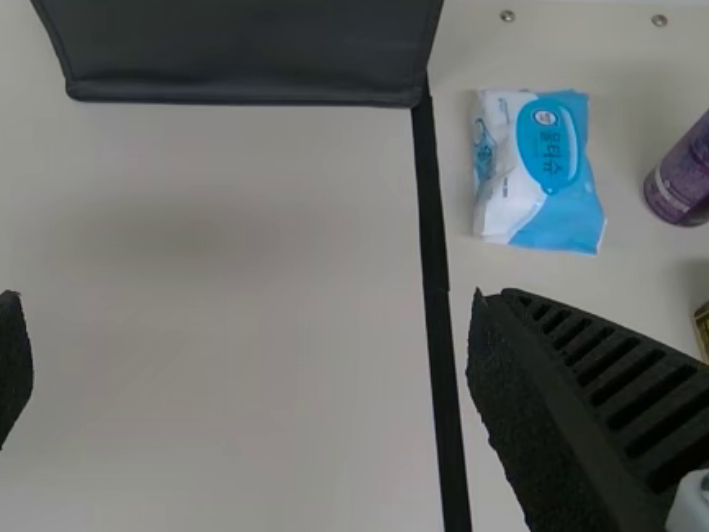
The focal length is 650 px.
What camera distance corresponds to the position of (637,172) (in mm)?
543

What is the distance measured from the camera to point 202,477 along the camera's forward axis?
405 mm

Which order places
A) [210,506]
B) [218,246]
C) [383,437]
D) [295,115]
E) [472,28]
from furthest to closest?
[472,28] → [295,115] → [218,246] → [383,437] → [210,506]

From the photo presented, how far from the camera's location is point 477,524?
1.355ft

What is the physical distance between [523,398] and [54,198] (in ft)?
1.528

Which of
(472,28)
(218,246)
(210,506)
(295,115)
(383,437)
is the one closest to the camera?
(210,506)

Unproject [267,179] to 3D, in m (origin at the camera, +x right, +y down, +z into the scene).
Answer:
(-0.069, -0.068, 0.502)

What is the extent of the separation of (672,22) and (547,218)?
29.4 cm

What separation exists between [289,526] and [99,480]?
125mm

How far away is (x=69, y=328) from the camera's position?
0.436 metres

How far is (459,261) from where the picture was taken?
49.0 centimetres

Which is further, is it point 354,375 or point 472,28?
point 472,28

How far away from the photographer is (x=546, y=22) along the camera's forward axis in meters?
0.605

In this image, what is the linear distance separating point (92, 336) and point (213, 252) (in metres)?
0.105

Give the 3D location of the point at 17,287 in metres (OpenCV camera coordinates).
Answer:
(-0.244, 0.015, 0.444)

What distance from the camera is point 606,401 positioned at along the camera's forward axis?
0.085 metres

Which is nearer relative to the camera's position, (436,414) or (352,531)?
(352,531)

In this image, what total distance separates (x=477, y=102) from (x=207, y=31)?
0.213m

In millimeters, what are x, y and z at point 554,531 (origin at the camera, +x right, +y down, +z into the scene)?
(25, 33, 83)

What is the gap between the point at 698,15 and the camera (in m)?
0.628

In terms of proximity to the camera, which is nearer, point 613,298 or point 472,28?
point 613,298

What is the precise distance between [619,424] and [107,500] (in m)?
0.384

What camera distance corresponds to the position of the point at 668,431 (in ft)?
0.267
